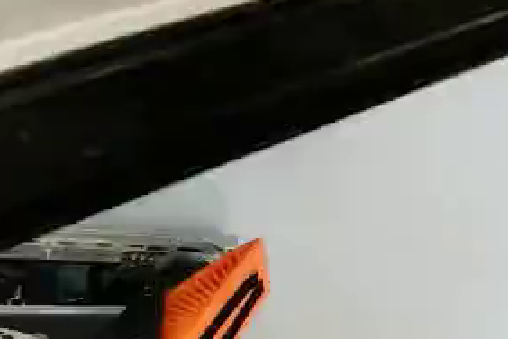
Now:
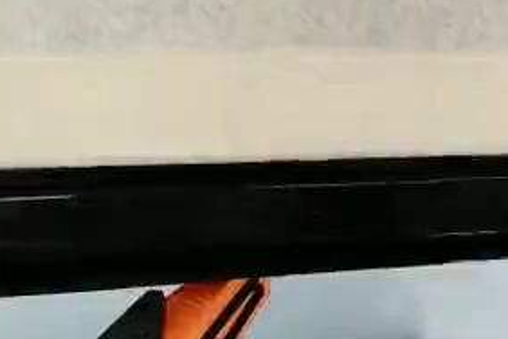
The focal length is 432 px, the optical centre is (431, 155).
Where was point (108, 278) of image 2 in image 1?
out of view
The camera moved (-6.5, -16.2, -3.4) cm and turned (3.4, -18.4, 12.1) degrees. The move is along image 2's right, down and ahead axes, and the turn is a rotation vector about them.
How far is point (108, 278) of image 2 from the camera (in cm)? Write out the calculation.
In image 1: out of view, so can't triangulate
Depth ~ 12.0 cm
